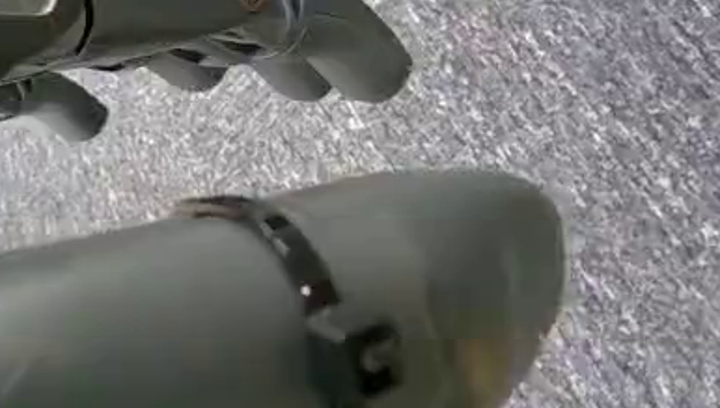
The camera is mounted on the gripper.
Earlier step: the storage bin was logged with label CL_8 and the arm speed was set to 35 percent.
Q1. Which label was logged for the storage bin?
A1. CL_8

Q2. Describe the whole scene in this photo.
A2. Rounded grey robotic digits reach in from the left, with a large one in the foreground that has a dark band around it and smaller ones along the top. Behind them is a speckled grey, carpet-like surface. No separate object is plainly visible between the digits.

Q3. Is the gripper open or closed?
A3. The gripper is open, with a clear gap between its grey digits.

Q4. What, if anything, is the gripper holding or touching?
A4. Nothing

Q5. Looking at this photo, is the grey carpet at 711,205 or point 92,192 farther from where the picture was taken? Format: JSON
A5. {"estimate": "point 92,192"}

